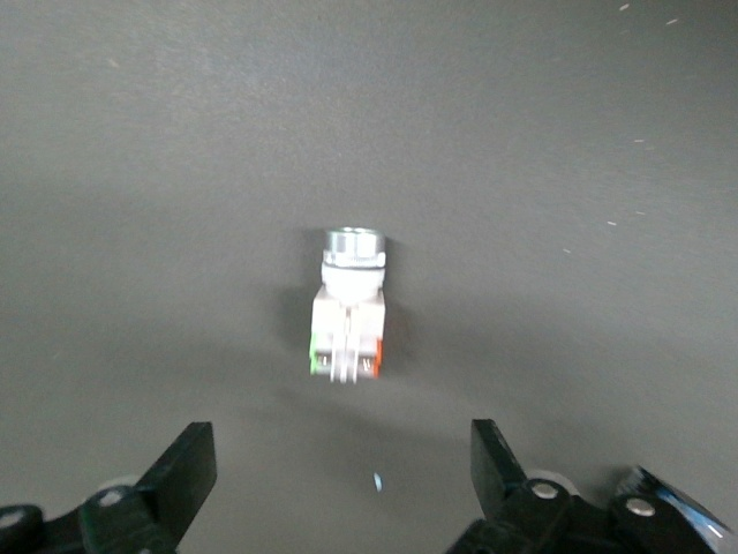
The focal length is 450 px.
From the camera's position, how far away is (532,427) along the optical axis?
0.767 ft

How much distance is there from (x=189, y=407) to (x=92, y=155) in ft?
0.432

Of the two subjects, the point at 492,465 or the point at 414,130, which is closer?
the point at 492,465

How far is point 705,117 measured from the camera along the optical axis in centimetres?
20.8

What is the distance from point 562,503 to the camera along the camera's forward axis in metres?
0.100

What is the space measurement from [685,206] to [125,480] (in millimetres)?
317

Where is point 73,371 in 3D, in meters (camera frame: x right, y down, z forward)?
(-0.153, 0.045, 0.226)

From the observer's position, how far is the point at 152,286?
0.219 metres

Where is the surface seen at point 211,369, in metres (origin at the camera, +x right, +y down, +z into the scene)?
(-0.082, 0.045, 0.227)

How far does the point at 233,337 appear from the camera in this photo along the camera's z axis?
224mm

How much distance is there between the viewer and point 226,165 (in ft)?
0.687

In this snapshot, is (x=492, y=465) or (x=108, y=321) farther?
(x=108, y=321)

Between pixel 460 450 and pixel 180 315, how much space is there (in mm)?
160

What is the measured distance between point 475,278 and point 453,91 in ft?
0.289

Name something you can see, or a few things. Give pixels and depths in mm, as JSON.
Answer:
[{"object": "whitish-grey button", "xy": [348, 312], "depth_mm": 188}]

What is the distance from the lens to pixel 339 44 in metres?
0.201

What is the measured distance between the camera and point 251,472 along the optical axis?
0.777ft
